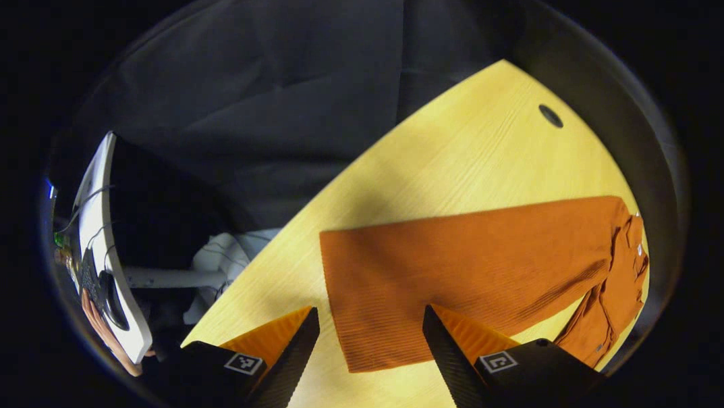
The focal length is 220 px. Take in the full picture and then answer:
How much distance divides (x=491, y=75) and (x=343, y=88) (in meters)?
0.304

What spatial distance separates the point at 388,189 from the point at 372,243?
0.163 ft

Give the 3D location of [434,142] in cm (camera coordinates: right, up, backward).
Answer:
(6.7, 6.6, -18.8)

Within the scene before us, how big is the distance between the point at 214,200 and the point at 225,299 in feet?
2.158

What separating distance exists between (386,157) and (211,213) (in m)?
0.758

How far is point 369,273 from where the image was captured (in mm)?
143

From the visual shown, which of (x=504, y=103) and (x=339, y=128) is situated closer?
(x=504, y=103)

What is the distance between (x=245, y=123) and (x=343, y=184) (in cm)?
40.9

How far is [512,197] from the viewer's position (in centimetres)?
17.1

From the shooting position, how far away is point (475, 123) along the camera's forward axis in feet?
0.663

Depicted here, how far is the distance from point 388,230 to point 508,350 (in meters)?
0.119

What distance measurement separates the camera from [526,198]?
17.1 centimetres

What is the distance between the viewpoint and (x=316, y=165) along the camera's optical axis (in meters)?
0.639

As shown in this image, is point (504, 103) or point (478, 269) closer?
point (478, 269)

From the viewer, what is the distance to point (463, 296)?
0.439ft

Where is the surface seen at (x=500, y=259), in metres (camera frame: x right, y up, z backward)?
(0.114, -0.049, -0.145)

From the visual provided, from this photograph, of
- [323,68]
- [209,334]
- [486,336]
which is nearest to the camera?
[486,336]

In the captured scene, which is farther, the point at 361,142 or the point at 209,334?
the point at 361,142

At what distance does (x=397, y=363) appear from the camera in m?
0.115

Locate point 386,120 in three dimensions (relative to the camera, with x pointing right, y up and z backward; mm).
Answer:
(63, 261, -550)

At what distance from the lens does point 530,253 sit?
0.146 metres

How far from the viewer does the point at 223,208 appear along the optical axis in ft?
2.205

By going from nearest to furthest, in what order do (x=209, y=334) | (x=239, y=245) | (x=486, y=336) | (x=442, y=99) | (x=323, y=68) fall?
(x=486, y=336) < (x=209, y=334) < (x=442, y=99) < (x=323, y=68) < (x=239, y=245)
